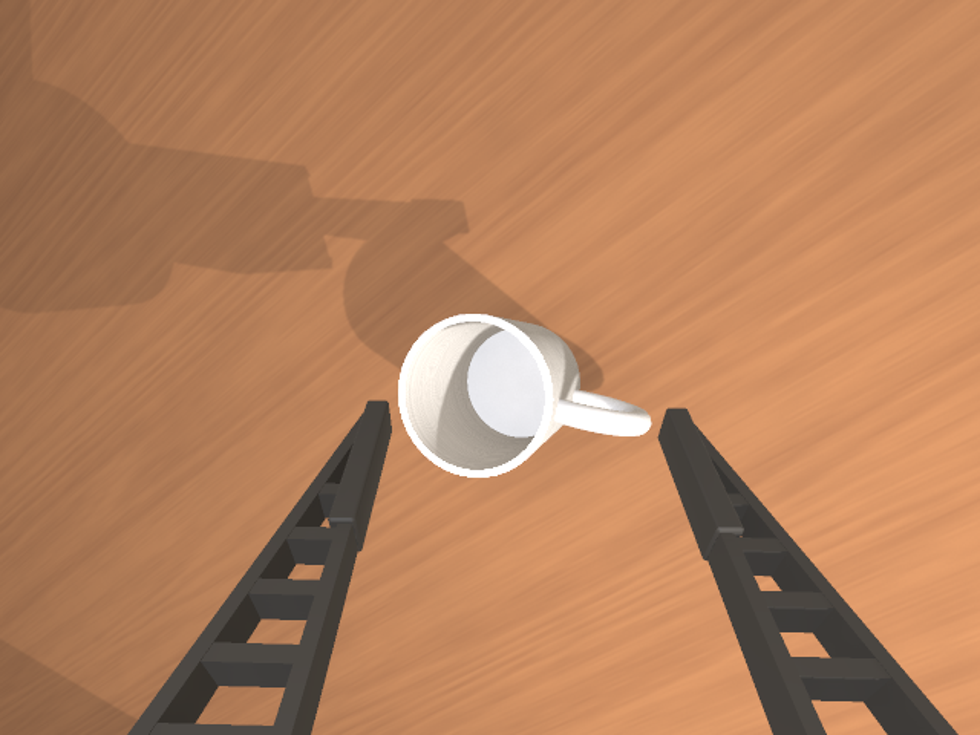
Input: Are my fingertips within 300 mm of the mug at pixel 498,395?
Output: Yes
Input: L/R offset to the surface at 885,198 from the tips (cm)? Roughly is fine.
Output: Roughly 16 cm to the right.
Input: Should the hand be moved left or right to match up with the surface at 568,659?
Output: Pretty sure it's right.
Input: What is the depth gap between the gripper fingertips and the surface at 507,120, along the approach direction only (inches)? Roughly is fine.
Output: Roughly 8 in ahead of the tips.
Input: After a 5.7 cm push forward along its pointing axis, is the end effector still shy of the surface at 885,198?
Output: Yes
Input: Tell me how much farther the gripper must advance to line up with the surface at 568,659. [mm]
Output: About 28 mm.
